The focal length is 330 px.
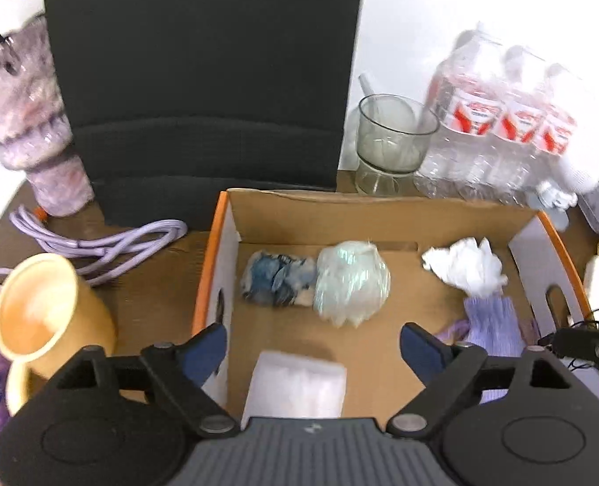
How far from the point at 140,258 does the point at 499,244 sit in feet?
1.254

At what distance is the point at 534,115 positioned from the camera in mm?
271

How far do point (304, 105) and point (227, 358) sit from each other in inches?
8.06

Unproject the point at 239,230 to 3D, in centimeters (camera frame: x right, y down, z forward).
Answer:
(-5.6, -1.2, 30.7)

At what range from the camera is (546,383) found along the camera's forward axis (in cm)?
6.8

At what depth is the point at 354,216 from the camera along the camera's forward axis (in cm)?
29.6

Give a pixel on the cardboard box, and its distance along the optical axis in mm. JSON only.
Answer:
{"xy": [409, 216], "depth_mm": 297}

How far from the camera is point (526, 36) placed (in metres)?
0.240

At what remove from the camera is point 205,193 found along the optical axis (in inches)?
11.98

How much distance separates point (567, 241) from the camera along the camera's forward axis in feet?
1.175

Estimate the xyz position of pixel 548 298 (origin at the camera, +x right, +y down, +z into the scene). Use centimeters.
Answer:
(25.7, 5.7, 26.5)

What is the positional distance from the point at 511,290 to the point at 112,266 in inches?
16.60

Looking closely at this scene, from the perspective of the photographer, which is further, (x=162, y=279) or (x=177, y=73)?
(x=162, y=279)

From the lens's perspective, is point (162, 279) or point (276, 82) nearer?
point (276, 82)

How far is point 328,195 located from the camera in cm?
28.0

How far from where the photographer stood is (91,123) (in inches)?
9.44

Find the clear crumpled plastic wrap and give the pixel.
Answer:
(351,282)

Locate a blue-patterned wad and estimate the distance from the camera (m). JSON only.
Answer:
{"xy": [279, 280], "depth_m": 0.284}

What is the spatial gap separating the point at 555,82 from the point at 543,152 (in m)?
0.090
